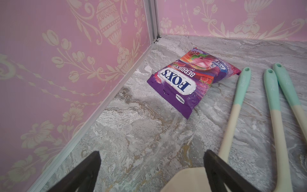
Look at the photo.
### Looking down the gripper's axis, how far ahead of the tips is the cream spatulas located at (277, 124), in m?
Still 0.069 m.

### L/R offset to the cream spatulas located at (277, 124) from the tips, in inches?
Close to 7.8 in right.

